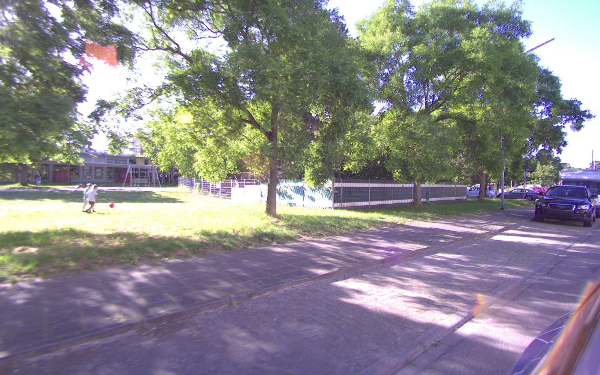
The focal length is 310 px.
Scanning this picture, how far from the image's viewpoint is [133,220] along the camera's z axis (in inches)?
389

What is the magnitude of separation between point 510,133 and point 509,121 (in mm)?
1517

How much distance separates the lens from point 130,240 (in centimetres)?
647

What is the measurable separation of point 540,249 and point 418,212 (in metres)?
6.37

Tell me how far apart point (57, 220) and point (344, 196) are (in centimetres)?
1198

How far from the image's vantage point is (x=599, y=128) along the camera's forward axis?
37175 mm

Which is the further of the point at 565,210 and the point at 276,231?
the point at 565,210

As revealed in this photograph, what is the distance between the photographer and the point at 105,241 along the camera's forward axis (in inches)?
244

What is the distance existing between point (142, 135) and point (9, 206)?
11.4m

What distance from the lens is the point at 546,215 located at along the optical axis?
13477 mm

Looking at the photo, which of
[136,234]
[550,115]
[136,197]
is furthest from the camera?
[136,197]

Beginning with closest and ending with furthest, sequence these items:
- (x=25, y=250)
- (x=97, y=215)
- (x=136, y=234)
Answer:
(x=25, y=250), (x=136, y=234), (x=97, y=215)

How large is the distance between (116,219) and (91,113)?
3166 mm

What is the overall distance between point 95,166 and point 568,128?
5781 cm

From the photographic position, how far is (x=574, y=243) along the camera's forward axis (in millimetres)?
8508

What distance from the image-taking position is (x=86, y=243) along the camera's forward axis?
601 centimetres

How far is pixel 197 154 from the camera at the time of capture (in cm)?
1300

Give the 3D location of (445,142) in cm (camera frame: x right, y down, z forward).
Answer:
(624, -169, 1299)

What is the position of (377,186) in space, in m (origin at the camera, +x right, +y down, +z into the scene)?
(4.71, 0.11, 18.05)

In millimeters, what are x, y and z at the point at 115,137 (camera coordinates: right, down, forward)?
(-5880, -1453, 10102)

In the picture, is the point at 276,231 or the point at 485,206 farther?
the point at 485,206

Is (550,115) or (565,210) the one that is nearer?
(565,210)

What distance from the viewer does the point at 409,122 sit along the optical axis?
11.9 meters
